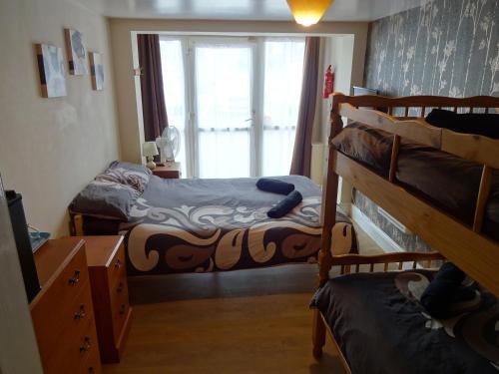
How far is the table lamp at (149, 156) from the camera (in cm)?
419.9
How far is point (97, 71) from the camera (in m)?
3.275
